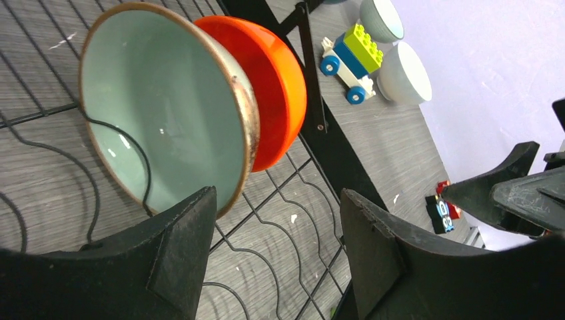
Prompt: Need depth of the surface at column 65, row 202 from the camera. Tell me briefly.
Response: Around 0.173 m.

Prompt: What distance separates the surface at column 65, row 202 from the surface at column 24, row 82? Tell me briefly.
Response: Just about 0.080 m.

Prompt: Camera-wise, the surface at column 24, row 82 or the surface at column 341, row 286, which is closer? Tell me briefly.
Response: The surface at column 24, row 82 is the nearer one.

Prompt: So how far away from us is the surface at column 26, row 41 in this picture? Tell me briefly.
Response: Approximately 0.185 m.

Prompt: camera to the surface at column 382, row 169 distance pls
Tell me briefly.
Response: The depth is 0.458 m.

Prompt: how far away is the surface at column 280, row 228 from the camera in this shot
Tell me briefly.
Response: Approximately 0.278 m.

